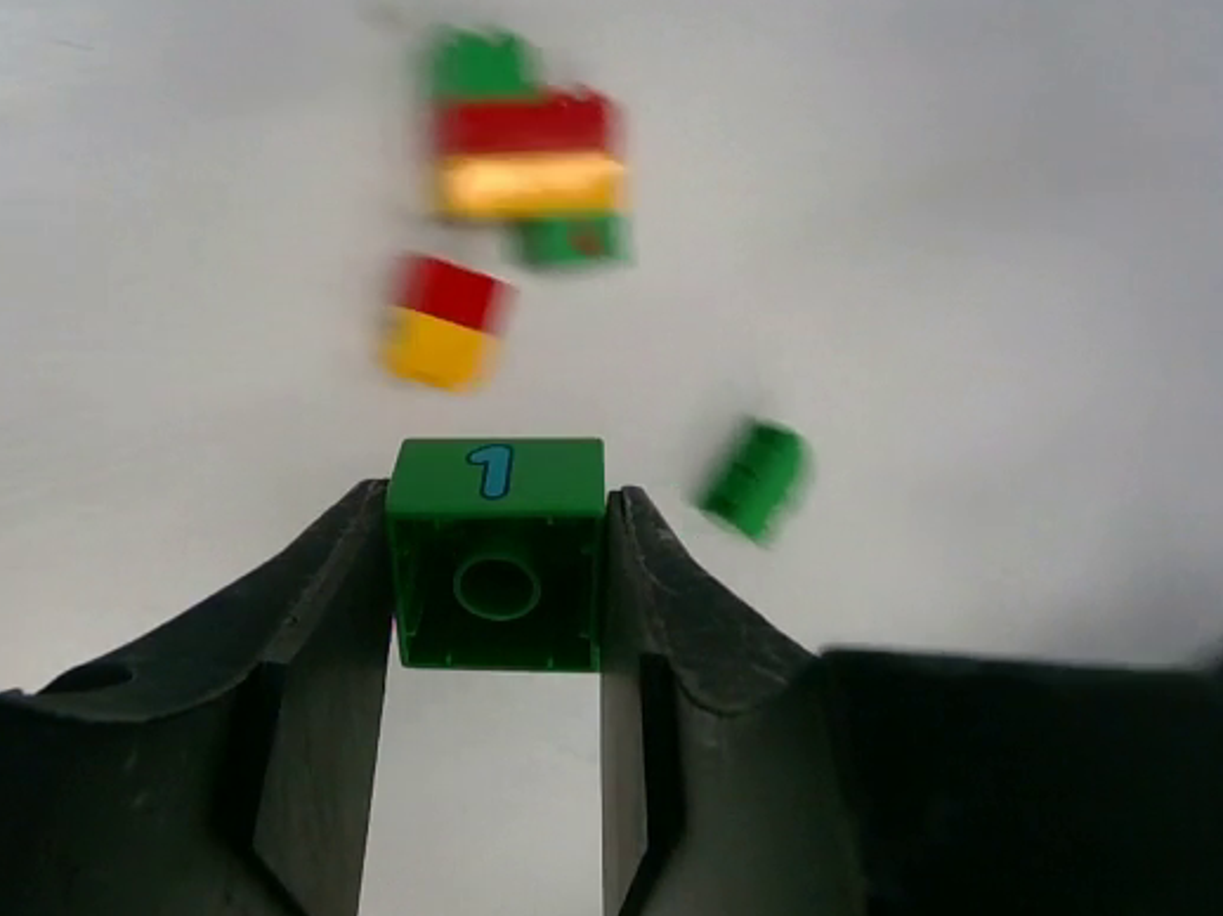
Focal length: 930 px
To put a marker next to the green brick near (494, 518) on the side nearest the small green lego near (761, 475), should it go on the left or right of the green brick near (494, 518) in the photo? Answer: Right
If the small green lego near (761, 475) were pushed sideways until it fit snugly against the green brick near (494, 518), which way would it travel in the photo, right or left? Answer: Left
